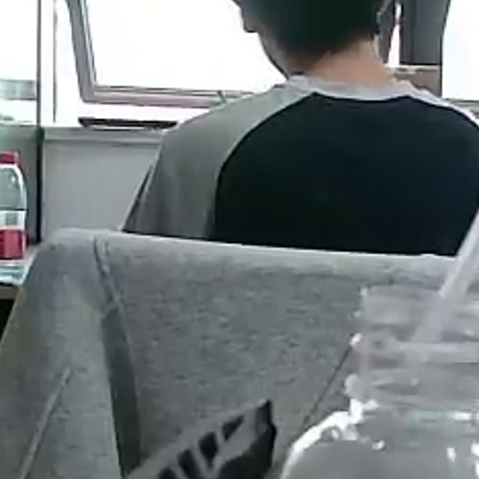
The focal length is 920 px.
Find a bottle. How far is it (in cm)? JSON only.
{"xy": [7, 197], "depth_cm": 140.8}
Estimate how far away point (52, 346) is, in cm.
48.8
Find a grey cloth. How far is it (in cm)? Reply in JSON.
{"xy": [138, 338], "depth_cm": 49.6}
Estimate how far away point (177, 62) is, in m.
2.10
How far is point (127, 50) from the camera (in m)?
2.08
